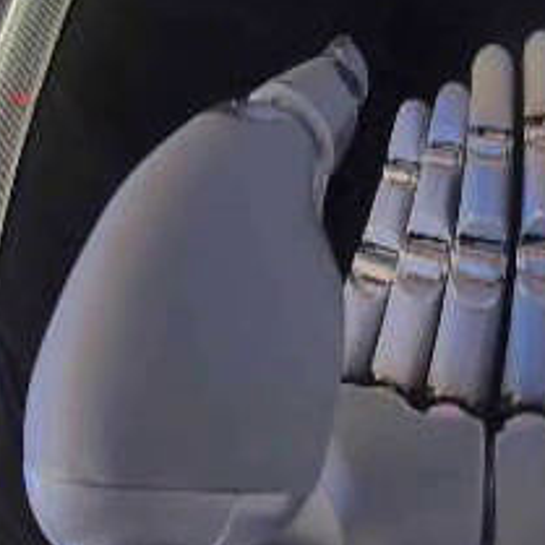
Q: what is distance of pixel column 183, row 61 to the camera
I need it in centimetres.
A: 75.6 centimetres.
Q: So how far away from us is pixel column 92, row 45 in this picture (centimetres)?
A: 96.5 centimetres.
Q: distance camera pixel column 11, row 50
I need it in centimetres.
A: 101.1 centimetres.
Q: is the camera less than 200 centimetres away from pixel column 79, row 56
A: Yes.
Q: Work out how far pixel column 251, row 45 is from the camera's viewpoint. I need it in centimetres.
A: 67.3 centimetres.
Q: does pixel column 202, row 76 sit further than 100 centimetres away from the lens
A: No.
